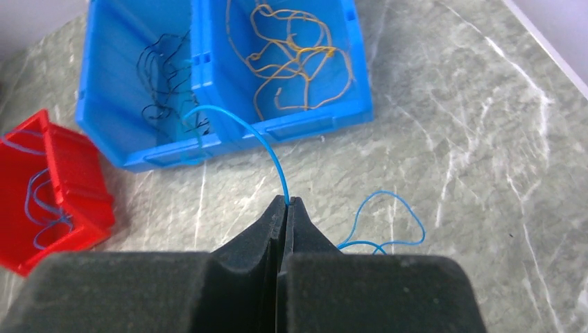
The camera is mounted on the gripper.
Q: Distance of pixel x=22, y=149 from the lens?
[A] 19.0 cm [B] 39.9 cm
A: [B]
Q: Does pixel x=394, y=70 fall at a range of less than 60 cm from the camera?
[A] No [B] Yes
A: [B]
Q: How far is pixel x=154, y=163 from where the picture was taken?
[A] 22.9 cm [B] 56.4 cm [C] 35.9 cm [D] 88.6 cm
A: [C]
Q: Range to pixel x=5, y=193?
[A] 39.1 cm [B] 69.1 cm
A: [A]
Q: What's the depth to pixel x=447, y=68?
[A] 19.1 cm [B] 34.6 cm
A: [B]
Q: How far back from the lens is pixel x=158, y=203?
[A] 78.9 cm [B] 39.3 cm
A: [B]
